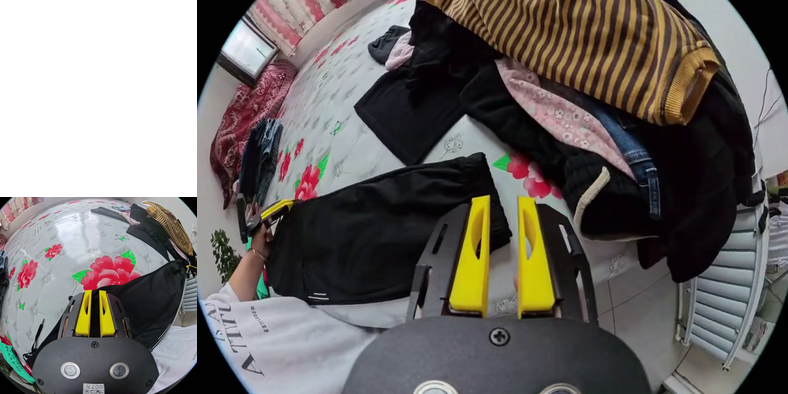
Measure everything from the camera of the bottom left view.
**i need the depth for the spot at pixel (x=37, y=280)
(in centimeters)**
20.3 cm.

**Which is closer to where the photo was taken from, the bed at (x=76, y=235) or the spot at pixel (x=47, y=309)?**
The spot at pixel (x=47, y=309).

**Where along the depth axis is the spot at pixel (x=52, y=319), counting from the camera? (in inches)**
7.5 in.

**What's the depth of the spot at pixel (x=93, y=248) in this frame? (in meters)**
0.233 m.

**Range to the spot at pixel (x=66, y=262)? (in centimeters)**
21.8 cm.

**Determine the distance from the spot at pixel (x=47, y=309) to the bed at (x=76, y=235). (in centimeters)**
34.7 cm.

